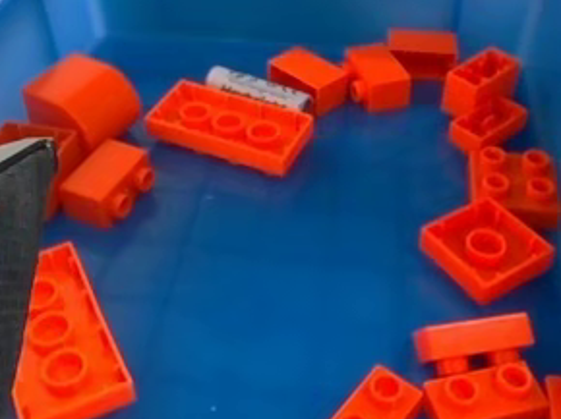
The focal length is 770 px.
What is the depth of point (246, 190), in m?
0.288
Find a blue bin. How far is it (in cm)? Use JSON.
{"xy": [254, 292], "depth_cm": 24.8}
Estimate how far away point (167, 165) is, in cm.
30.1
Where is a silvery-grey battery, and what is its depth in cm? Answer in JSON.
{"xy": [229, 80], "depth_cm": 32.4}
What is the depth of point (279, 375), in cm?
22.3
